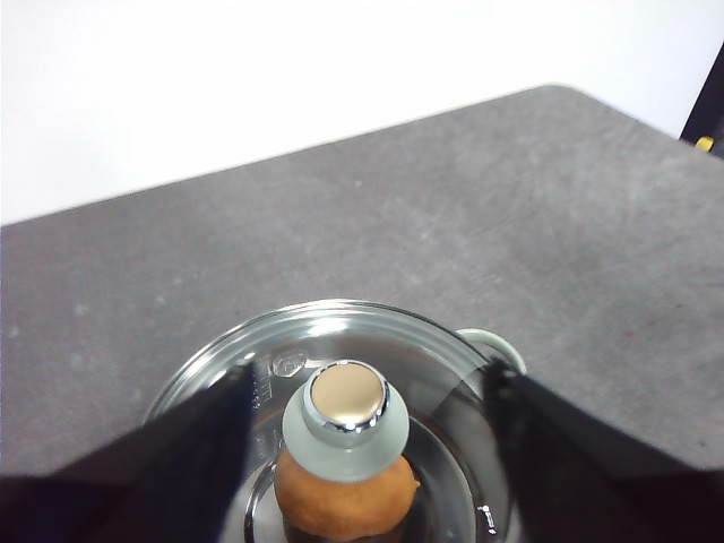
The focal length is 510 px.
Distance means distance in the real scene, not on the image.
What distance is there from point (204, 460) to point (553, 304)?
562 mm

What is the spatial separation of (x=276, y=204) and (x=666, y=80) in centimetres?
115.7

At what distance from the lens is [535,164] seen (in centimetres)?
83.9

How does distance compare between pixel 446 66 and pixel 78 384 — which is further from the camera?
pixel 446 66

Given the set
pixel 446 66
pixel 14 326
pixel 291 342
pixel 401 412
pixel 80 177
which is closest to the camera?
pixel 401 412

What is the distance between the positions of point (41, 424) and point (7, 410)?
0.131ft

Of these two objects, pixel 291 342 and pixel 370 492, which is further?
pixel 291 342

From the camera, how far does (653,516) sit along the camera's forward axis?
66 millimetres

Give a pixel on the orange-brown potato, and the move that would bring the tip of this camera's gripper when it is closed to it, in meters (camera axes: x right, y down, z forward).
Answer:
(345, 502), offset (-0.014, 0.108, 0.168)

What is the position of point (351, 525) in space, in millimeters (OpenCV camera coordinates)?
(-11, 150, 306)

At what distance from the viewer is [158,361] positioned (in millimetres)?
517

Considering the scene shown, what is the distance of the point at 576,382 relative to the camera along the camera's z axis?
0.520 meters

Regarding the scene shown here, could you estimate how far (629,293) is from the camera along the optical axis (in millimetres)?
622

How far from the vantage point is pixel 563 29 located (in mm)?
1012

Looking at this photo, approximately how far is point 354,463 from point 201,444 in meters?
0.189

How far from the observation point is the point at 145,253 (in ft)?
2.088

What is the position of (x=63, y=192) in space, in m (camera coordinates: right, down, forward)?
(-0.401, -0.104, 0.677)

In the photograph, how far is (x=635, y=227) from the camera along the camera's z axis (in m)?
0.723

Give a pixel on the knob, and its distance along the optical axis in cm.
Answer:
[345, 413], 26.7 cm
